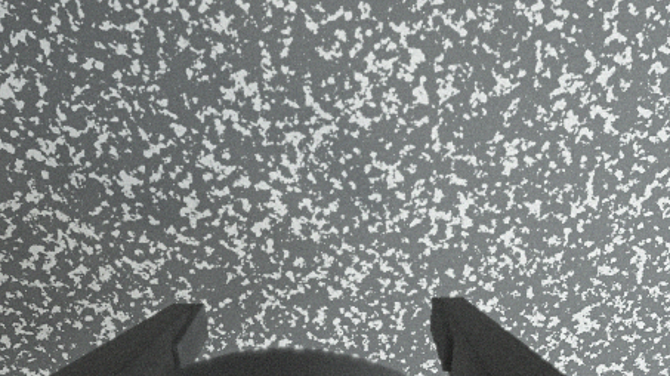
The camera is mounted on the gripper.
The spot at (663, 31) sits five inches from the gripper's fingertips.
The spot at (605, 262) sits four inches from the gripper's fingertips.
